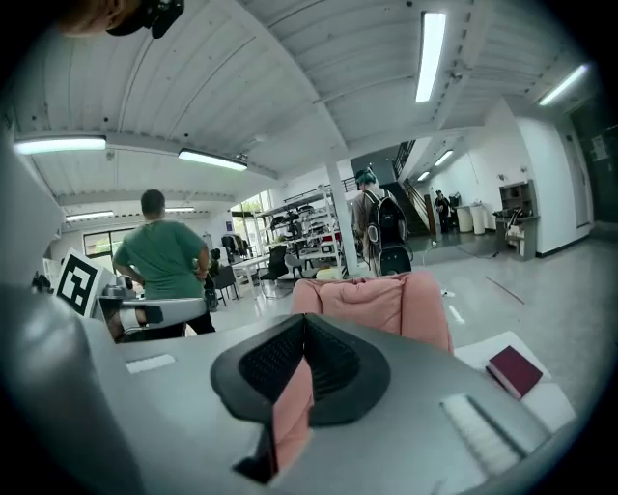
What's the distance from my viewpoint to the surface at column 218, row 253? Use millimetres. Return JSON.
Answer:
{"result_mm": 2413}
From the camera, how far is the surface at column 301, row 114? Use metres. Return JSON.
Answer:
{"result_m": 1.600}
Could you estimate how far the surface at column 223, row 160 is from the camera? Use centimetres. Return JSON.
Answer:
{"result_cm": 177.2}
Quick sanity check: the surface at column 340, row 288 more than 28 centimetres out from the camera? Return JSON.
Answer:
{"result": true}
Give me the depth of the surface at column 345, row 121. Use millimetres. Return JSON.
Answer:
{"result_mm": 1857}
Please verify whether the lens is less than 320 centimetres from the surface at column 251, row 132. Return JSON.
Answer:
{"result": true}
